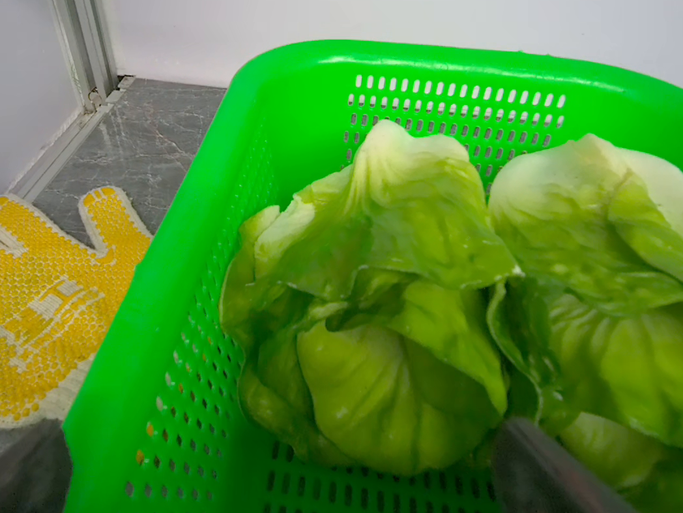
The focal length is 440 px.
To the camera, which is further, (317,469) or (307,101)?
(307,101)

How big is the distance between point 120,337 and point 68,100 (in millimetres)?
401

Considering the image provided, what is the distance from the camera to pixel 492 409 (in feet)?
0.54

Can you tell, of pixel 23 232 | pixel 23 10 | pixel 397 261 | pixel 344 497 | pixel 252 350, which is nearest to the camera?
pixel 397 261

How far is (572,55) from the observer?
444 mm

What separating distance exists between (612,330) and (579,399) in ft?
0.08

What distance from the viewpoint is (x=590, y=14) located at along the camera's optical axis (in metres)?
0.42

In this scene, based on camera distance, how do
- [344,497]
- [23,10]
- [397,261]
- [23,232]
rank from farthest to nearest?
[23,10]
[23,232]
[344,497]
[397,261]

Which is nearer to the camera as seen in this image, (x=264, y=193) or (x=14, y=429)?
(x=14, y=429)

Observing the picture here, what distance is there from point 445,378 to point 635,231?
0.08 m

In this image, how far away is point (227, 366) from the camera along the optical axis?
190mm

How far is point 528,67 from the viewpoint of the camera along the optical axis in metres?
0.28

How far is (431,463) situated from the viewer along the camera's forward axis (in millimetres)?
188

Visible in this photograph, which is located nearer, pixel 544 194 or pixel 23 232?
pixel 544 194

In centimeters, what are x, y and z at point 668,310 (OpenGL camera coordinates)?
(10.7, -1.5, -17.0)

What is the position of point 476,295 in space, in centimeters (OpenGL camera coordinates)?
(4.4, -1.1, -16.1)

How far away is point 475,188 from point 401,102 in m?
0.13

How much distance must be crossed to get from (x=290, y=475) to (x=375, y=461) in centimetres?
4.1

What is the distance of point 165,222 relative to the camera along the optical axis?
0.16 metres

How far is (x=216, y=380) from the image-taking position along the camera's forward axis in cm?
17.7

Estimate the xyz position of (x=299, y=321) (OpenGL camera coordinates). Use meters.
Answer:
(-0.016, -0.020, -0.156)

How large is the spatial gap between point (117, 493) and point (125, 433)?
0.01 m

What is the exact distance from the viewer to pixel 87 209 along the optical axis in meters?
0.28
